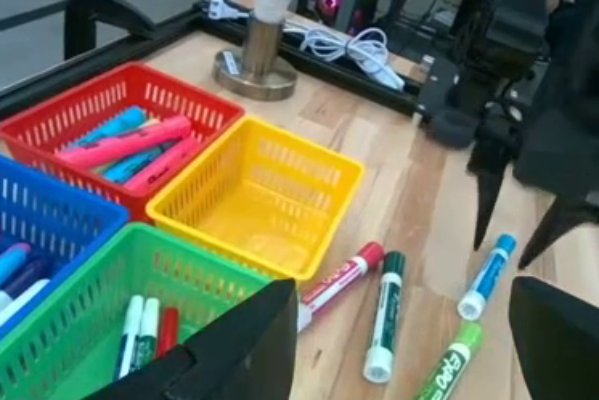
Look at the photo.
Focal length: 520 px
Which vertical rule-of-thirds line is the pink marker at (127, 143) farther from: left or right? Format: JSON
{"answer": "right"}
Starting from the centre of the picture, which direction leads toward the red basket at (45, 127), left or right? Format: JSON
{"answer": "left"}
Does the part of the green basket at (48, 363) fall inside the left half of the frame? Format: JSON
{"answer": "yes"}
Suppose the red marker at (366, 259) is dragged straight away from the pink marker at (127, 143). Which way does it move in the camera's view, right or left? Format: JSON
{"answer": "right"}
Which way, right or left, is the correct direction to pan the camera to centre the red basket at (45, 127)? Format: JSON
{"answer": "left"}
